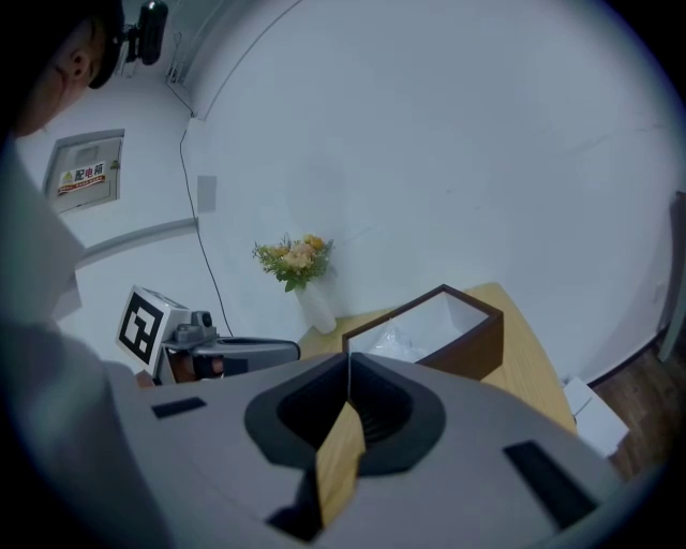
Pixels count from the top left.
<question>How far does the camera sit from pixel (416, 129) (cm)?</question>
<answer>27.6 cm from the camera.</answer>
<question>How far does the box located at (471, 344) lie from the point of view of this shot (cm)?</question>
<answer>That's 13.9 cm.</answer>
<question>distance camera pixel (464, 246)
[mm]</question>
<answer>316 mm, roughly.</answer>
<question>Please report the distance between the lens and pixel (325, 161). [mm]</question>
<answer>Its depth is about 401 mm.</answer>
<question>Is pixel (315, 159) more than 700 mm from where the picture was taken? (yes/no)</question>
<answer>No</answer>
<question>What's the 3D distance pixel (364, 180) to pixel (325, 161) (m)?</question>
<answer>About 0.136 m.</answer>
